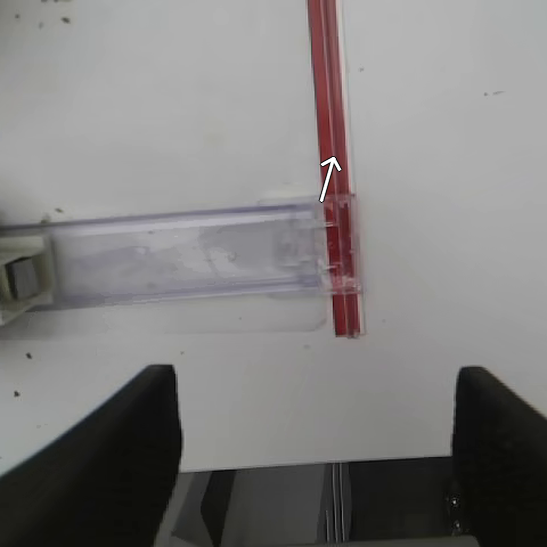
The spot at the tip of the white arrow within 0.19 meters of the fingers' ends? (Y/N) Y
